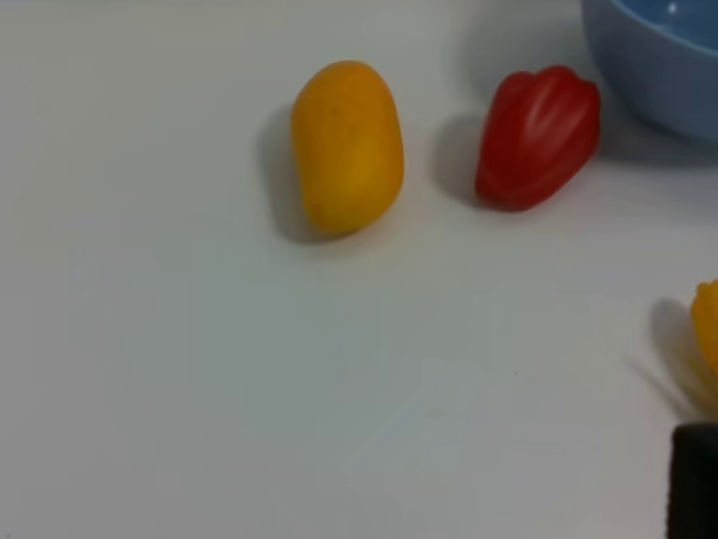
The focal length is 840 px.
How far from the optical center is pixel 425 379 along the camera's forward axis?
37.2 cm

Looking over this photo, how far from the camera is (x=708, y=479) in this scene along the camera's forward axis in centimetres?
11.3

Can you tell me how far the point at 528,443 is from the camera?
0.353 meters

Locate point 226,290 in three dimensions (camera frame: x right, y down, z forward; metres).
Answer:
(-0.063, 0.010, 0.401)

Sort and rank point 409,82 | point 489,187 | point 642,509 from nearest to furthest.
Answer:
point 642,509 < point 489,187 < point 409,82

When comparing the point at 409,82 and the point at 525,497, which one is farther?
the point at 409,82

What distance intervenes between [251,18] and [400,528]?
353mm

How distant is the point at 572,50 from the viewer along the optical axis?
0.534 metres

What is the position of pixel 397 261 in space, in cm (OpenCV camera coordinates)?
(1.9, -0.4, 41.7)

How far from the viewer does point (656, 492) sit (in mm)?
341

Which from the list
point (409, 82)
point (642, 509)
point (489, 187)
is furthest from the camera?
point (409, 82)

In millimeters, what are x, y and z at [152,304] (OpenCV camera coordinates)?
(-97, 16, 394)

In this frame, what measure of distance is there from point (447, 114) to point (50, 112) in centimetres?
22.7

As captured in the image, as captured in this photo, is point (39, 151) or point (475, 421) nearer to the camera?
point (475, 421)

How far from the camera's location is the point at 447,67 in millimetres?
520

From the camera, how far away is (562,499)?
0.337 meters

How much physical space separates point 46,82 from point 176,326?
8.00 inches

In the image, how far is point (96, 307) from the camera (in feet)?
1.288

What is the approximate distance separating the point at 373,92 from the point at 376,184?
0.172 feet

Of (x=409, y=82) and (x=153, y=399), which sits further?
(x=409, y=82)

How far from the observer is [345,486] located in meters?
0.338

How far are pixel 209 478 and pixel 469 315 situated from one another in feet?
0.461

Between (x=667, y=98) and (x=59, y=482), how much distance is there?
1.090 ft
